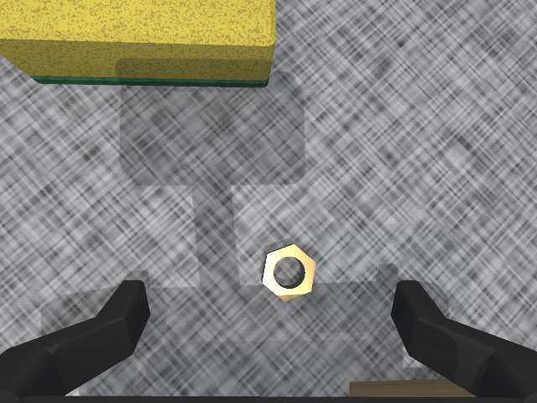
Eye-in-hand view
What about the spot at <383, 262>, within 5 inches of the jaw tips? Yep
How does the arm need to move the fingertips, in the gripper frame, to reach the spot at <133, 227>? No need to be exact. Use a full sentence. To bring the fingertips to the spot at <133, 227>, the gripper must move 2 inches to the left, 1 inch up and 1 inch forward.
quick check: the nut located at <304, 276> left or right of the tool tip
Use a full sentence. In the photo, the nut located at <304, 276> is found to the right of the gripper.
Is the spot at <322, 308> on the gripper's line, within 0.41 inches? Nope
